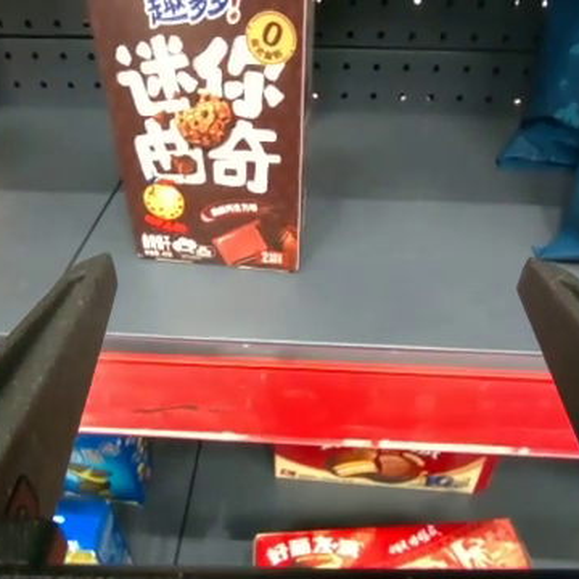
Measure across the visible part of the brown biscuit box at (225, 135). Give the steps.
Actual size ≈ 9.4 cm
Opposite edges: (114, 135), (303, 135)
Size in pixels = 303 − 114 = 189 px
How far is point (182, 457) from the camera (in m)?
0.696
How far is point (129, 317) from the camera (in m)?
0.264
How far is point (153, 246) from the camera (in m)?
0.295
